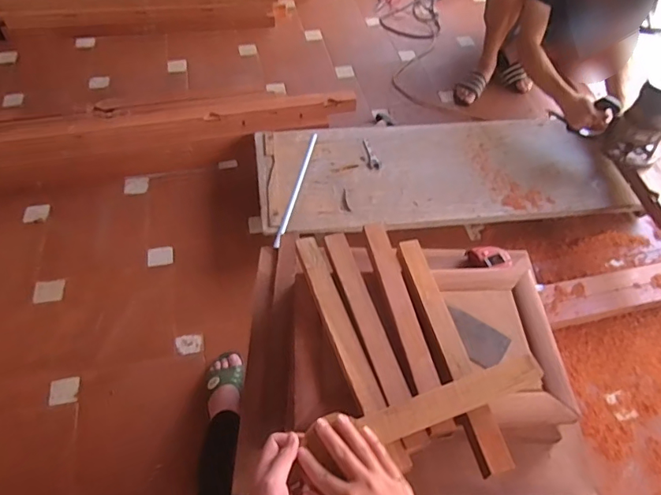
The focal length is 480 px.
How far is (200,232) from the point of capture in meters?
1.517

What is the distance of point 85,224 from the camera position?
1.540m

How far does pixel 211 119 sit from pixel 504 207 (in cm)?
98.4

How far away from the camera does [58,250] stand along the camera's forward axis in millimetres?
1474

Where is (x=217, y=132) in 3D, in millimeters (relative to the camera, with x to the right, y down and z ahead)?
(-386, -392, 1647)

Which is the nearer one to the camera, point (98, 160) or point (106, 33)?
point (98, 160)

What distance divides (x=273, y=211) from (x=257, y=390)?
28.81 inches

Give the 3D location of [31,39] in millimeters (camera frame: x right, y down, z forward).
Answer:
(-1363, -946, 2197)

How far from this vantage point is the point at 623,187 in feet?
4.675

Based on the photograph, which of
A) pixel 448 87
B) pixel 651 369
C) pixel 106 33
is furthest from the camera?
pixel 106 33

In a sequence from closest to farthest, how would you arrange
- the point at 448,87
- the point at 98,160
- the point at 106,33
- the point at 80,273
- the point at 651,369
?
the point at 651,369, the point at 80,273, the point at 98,160, the point at 448,87, the point at 106,33

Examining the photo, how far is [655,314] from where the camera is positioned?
1.348 m

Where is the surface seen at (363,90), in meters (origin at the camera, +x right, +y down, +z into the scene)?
(0.135, -0.650, 1.994)

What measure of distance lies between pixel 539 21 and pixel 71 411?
5.887 feet

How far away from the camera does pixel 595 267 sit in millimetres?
1471

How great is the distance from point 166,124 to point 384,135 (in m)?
0.735

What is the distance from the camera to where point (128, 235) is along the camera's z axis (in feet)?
4.986

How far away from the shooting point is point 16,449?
1113 mm

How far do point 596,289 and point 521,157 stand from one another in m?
0.470

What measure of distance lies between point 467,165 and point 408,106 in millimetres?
525

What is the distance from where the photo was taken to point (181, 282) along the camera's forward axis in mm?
1401

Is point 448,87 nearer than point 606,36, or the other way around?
point 606,36

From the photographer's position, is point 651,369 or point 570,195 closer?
point 651,369
